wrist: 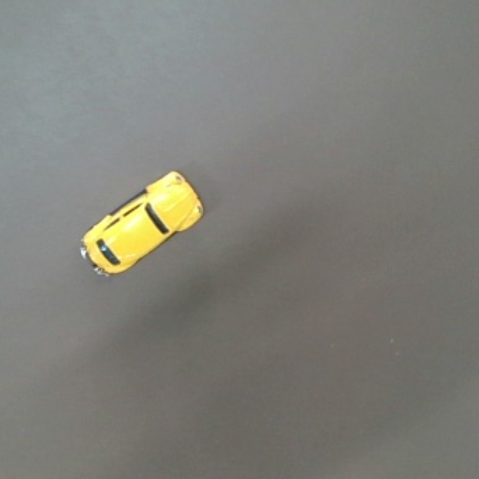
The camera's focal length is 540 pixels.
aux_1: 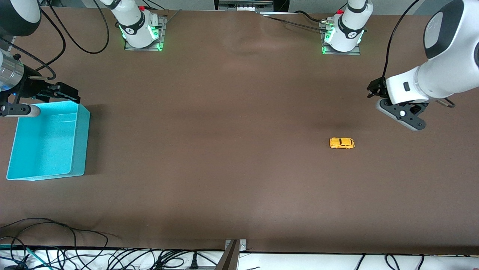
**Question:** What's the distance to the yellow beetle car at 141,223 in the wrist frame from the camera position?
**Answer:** About 17.6 inches.

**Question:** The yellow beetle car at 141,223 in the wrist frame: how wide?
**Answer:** About 1.7 inches.

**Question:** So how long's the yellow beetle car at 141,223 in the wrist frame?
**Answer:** About 4.3 inches.

